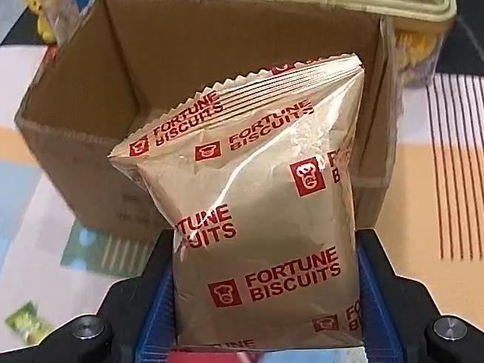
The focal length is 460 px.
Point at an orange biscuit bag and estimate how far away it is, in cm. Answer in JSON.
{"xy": [246, 168], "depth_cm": 9.2}
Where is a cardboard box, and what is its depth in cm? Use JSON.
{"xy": [143, 51], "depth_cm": 39.1}
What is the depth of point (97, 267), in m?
0.36
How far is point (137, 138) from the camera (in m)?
0.11
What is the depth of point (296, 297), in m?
0.09
